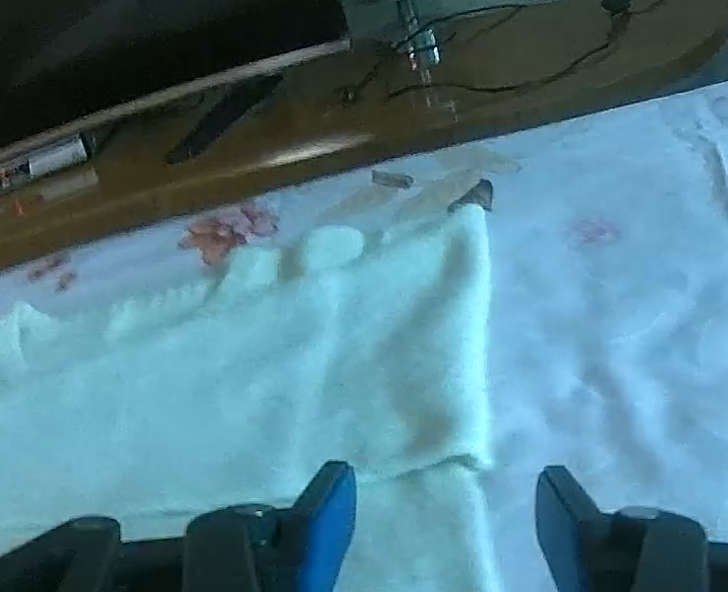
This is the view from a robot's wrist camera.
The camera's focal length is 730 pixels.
The spot at [283, 486] appears at a camera distance of 24.7 cm.
The spot at [182, 189] appears at a camera distance of 78.5 cm.
The spot at [600, 445] appears at a camera distance of 22.4 cm.
The spot at [38, 518] appears at a camera distance of 26.5 cm.
The spot at [287, 431] appears at a camera distance of 26.9 cm.
The spot at [618, 151] appears at a camera distance of 39.0 cm.
From where the picture was taken, the spot at [180, 31] is about 83.1 cm away.
